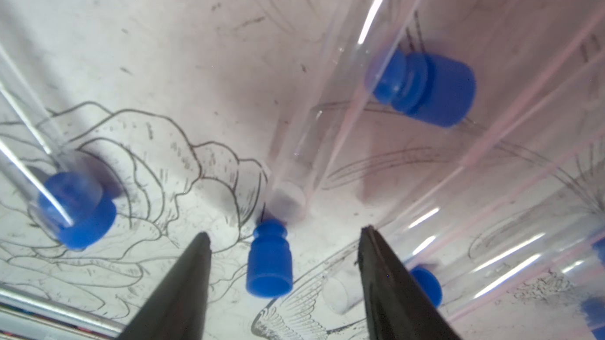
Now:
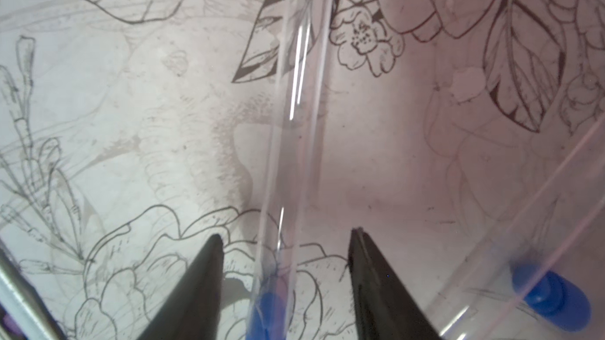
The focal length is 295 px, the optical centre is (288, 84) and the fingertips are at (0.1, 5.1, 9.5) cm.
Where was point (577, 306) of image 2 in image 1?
[451, 88]
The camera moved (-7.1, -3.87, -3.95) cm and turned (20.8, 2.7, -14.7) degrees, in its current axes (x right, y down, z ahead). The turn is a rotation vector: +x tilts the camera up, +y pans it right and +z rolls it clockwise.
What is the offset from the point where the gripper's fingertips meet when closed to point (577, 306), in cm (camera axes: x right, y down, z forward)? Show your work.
Same point in image 1: (451, 88)
Lens distortion: small
Corrected for the turn = (451, 88) rotated by (-20.8, -2.7, 14.7) degrees = (428, 242)
Shift in x = 428 − 577 = -149 px
Pixels from centre = 428 − 288 = 140 px
Depth = (focal length × move right − pixels from centre × move ahead) ÷ shift = (295 × (-7.1) − 140 × (-3.95)) ÷ (-149) = (-2094.5 − (-553)) ÷ (-149) = -1541.5 ÷ (-149) = 10.3 cm
Right of the camera ≈ 10.1 cm
Down from the camera ≈ 7.3 cm
From the fingertips = (right, down, depth) − fingertips = (10.1, 7.3, 10.3) − (0.1, 5.1, 9.5) = (10.0, 2.2, 0.8) cm
Between the fingers? no
